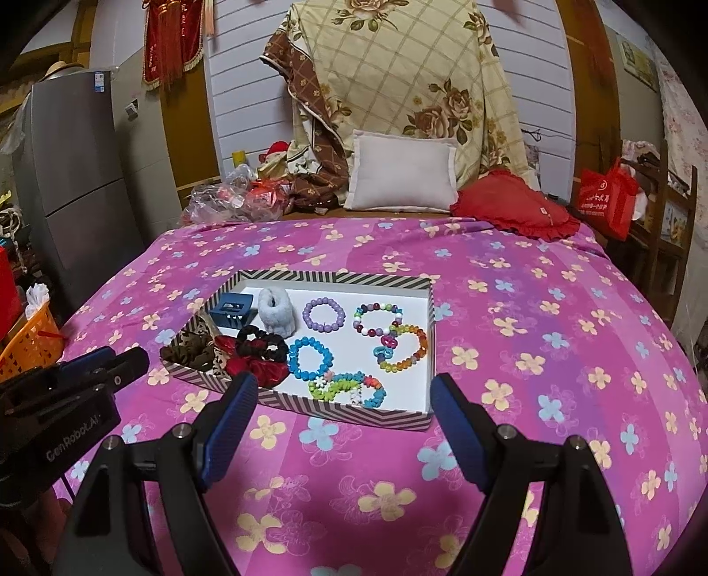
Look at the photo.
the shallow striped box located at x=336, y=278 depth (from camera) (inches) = 16.7
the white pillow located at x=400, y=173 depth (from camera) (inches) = 34.7
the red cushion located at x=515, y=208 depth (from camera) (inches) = 24.5
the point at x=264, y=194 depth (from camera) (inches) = 36.6
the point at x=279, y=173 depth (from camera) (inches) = 40.1
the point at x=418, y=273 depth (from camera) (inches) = 18.5
